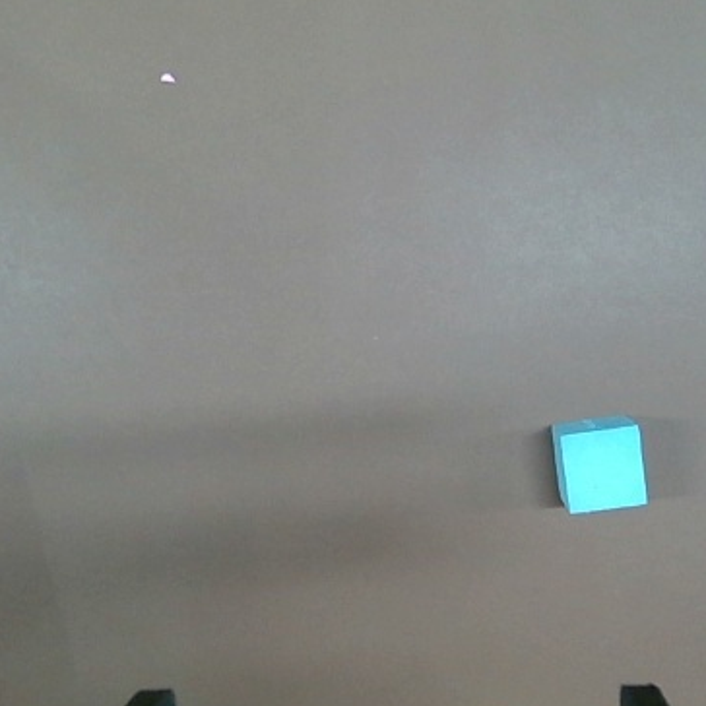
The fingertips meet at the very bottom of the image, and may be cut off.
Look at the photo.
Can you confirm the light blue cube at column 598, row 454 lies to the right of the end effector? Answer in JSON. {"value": true}
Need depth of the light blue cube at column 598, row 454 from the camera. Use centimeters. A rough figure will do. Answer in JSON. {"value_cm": 55}
